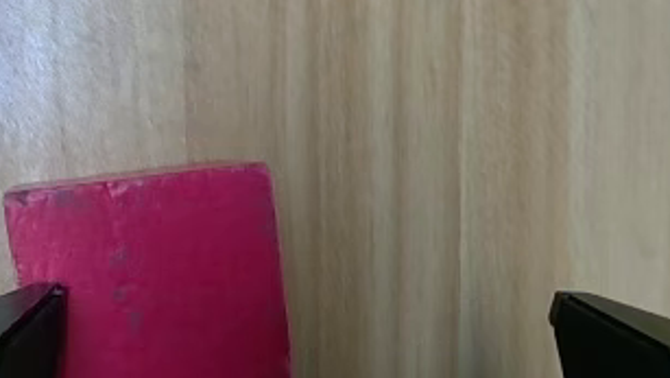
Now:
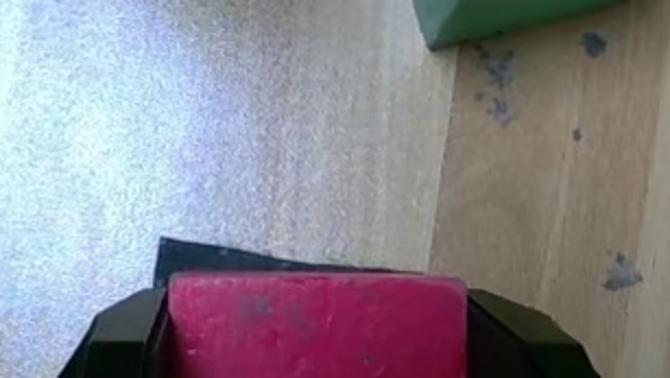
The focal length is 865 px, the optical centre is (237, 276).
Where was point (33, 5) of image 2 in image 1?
out of view
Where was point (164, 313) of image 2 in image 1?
on the gripper
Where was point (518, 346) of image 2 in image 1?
on the gripper
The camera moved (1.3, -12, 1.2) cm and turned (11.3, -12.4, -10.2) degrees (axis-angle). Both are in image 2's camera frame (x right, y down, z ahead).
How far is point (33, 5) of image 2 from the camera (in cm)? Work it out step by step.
Same point in image 1: out of view, so can't triangulate
Depth ~ 15.7 cm
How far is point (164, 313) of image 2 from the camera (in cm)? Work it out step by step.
Same point in image 1: it moves with the camera, so can't triangulate
Depth ~ 11.8 cm
